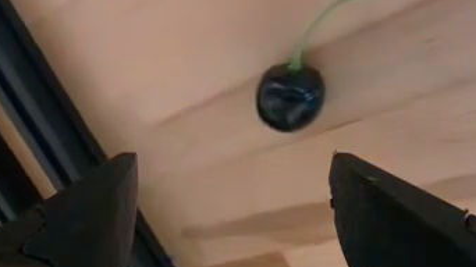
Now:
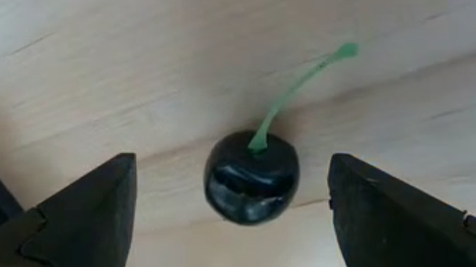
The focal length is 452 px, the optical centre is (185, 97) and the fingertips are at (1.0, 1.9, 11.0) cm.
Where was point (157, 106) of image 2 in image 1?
[217, 55]
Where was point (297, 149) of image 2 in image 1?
[323, 78]
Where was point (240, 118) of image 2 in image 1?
[278, 57]
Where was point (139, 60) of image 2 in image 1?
[204, 19]
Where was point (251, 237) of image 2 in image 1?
[291, 163]
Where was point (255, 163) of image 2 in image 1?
[293, 78]
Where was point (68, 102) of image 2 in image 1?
[151, 58]
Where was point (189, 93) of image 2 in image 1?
[240, 43]
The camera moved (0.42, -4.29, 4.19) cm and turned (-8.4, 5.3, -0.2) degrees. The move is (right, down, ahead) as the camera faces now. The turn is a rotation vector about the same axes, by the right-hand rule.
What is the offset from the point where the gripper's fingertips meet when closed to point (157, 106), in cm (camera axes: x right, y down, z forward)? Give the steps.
In image 1: (217, 55)
Lens distortion: small
Without the rotation = (217, 55) rotated by (8.4, -5.3, 0.2) degrees = (176, -13)
Parallax in y = -13 - 106 = -119 px
Pixels from centre = -13 - 97 = -110 px
Depth = (focal length * move down - pixels from centre * move ahead) / parallax = (452 * (-4.29) - (-110) * 4.19) / (-119) = (-1939.08 - (-460.9)) / (-119) = -1478.18 / (-119) = 12.4 cm
Right of the camera = (x - centre x) * depth / focal length = (157 - 185) * 12.4 / 452 = -0.8 cm
Down from the camera = (y - centre y) * depth / focal length = (106 - 97) * 12.4 / 452 = 0.2 cm
From the fingertips = (right, down, depth) - fingertips = (-0.8, 0.2, 12.4) - (1.0, 1.9, 11.0) = (-1.8, -1.7, 1.4) cm
Would closing now pinch that exact spot? no
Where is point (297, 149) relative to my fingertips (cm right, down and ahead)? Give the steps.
In image 1: (323, 78)
Lens distortion: small
Without the rotation = (323, 78) rotated by (8.4, -5.3, 0.2) degrees = (280, 12)
Parallax in y = 12 - 149 = -137 px
Pixels from centre = 12 - 97 = -85 px
Depth = (focal length * move down - pixels from centre * move ahead) / parallax = (452 * (-4.29) - (-85) * 4.19) / (-137) = (-1939.08 - (-356.15)) / (-137) = -1582.93 / (-137) = 11.6 cm
Right of the camera = (x - centre x) * depth / focal length = (297 - 185) * 11.6 / 452 = 2.9 cm
Down from the camera = (y - centre y) * depth / focal length = (149 - 97) * 11.6 / 452 = 1.3 cm
From the fingertips = (right, down, depth) - fingertips = (2.9, 1.3, 11.6) - (1.0, 1.9, 11.0) = (1.9, -0.6, 0.6) cm
Would closing now pinch that exact spot? maybe
